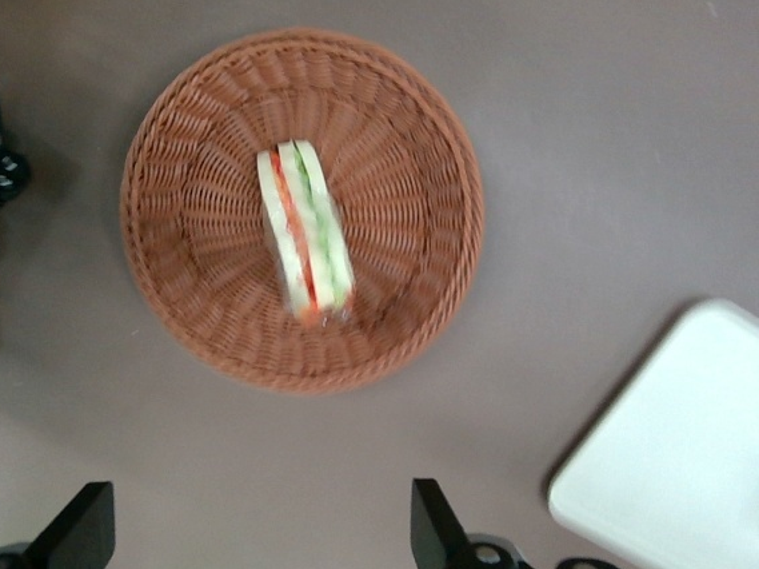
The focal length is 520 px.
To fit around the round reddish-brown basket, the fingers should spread 29 cm.
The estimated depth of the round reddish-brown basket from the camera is 46 cm.
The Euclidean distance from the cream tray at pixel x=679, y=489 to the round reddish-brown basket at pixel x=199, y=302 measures 52 cm.
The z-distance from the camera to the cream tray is 53 cm.
